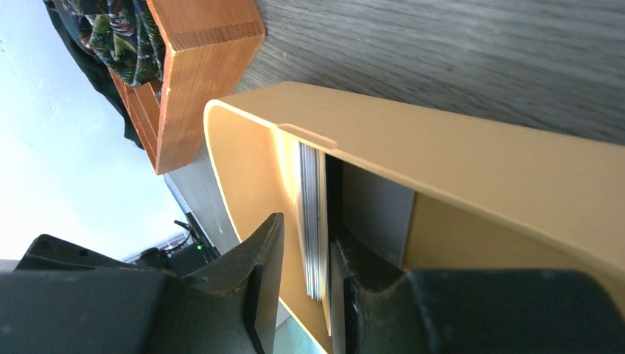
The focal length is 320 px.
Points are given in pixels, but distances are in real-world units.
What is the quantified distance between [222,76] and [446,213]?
0.471 ft

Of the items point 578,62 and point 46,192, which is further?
point 46,192

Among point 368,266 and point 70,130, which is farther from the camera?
point 70,130

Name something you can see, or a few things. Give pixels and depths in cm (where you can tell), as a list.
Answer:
- oval dish (244, 169): 17.1 cm
- credit cards (311, 222)

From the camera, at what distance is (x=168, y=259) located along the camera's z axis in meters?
0.577

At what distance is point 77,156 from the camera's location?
2.217 feet

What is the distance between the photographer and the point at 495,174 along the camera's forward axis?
5.9 cm

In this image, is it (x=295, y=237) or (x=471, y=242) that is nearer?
(x=471, y=242)

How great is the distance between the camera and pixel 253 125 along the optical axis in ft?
0.525

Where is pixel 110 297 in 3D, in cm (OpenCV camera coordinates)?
(-2.0, 1.2, 3.2)

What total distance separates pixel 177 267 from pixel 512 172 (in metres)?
0.602

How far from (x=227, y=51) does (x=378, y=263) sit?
0.126m

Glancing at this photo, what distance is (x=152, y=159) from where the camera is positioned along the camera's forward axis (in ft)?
1.407

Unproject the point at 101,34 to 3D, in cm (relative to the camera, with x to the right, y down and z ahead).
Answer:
(-10.4, -7.4, 15.8)

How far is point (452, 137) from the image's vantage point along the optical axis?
0.075 metres

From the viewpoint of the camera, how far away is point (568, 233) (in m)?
0.045

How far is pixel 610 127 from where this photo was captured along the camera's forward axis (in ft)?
0.211
